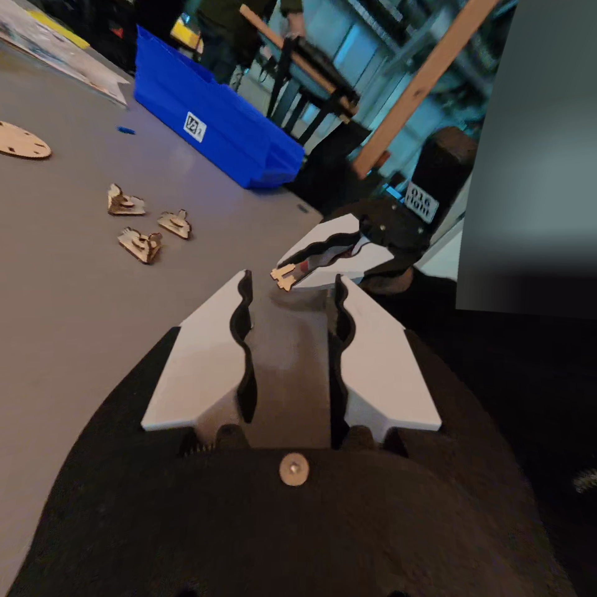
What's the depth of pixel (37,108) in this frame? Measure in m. 0.266 meters.
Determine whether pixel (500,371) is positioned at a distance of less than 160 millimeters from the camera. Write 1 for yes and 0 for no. 0
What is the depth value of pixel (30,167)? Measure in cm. 20.6 centimeters.
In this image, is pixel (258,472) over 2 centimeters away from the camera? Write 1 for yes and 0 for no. 1
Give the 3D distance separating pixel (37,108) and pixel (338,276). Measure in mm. 377 millimeters.
